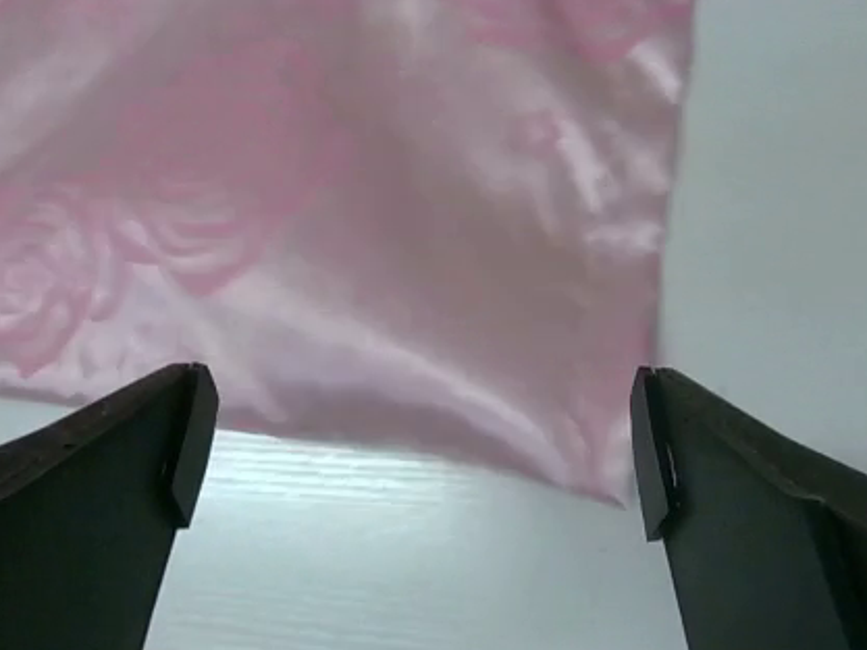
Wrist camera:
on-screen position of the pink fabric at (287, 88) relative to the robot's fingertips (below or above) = Above
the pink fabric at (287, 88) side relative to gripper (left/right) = Left
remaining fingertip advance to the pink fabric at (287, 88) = 26.6 cm
